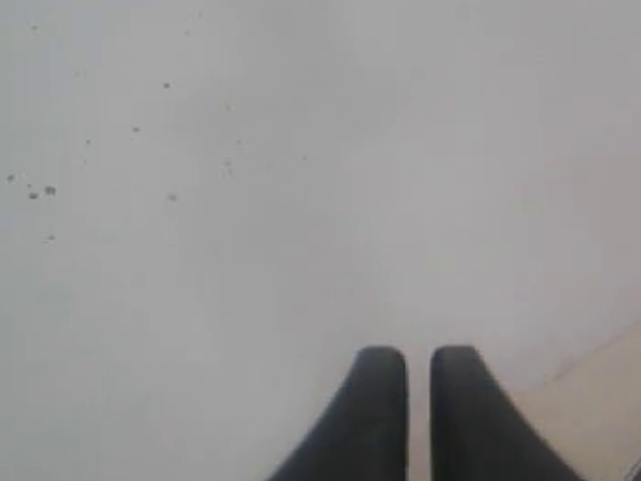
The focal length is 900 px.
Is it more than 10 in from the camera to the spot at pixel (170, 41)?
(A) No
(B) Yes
(B)

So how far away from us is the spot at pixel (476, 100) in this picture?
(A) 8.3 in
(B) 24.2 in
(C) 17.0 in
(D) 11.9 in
(B)

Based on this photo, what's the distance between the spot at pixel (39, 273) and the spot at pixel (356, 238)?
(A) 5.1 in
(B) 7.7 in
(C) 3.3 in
(B)

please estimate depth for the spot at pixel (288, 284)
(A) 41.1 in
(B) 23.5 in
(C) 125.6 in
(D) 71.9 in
(B)

